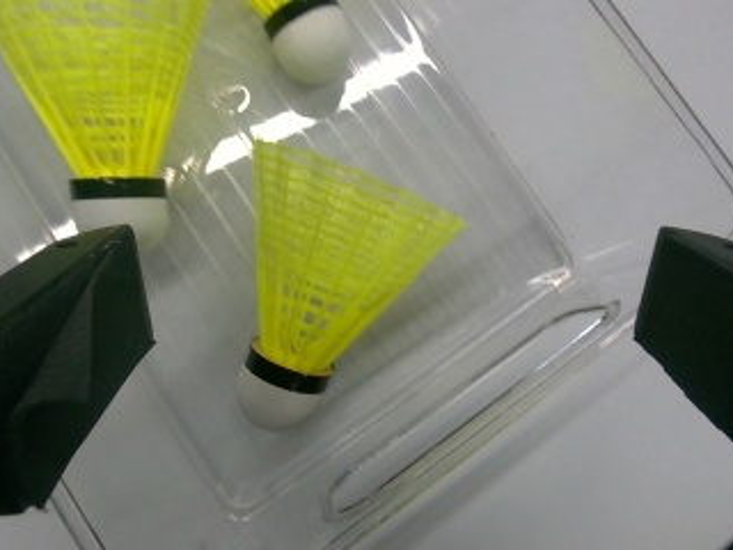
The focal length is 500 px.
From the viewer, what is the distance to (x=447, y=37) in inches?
7.68

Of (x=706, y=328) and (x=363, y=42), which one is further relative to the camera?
(x=363, y=42)

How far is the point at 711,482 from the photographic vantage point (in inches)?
7.23

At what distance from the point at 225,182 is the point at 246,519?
0.371ft

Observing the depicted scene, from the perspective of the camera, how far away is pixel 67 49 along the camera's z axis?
0.126m

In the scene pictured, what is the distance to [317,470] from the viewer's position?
16.5 centimetres

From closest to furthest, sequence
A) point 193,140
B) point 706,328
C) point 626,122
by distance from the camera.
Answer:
point 706,328 → point 193,140 → point 626,122

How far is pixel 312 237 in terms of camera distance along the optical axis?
13.0 centimetres

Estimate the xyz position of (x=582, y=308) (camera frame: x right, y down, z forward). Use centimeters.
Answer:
(8.2, 1.3, 18.7)

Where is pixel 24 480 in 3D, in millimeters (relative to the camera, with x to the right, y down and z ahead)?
(-41, 24, 59)

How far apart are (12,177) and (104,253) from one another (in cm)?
12.3

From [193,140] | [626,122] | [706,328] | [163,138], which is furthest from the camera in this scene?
[626,122]

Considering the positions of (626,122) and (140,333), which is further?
(626,122)

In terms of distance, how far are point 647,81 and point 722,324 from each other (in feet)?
0.568

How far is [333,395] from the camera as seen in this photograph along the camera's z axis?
0.555 ft

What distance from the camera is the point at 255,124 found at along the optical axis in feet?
0.588

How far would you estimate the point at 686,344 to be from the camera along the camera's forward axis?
79 mm

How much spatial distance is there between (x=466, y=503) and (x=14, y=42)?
0.626 feet

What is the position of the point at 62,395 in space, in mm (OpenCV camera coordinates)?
(-40, 16, 66)

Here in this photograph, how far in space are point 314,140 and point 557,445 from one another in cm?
14.1

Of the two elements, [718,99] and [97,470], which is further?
[718,99]

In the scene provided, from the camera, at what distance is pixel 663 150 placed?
0.202 metres

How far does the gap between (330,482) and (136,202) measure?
10.7cm
